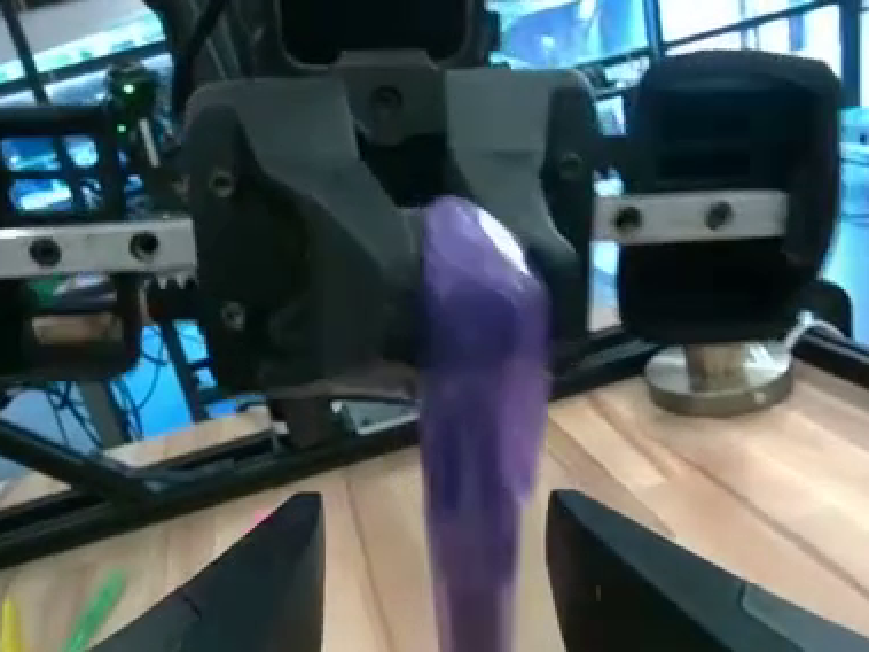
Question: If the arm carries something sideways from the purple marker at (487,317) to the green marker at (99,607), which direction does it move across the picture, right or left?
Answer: left

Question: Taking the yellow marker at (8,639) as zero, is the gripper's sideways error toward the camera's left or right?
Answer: right

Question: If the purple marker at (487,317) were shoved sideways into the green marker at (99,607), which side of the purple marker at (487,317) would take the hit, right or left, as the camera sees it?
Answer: left

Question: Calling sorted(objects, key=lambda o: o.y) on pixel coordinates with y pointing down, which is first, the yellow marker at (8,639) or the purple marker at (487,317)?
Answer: the purple marker

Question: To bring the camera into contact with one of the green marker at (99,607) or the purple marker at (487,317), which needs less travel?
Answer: the purple marker

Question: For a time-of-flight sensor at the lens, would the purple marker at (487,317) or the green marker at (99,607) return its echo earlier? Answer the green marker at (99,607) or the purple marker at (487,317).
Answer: the purple marker

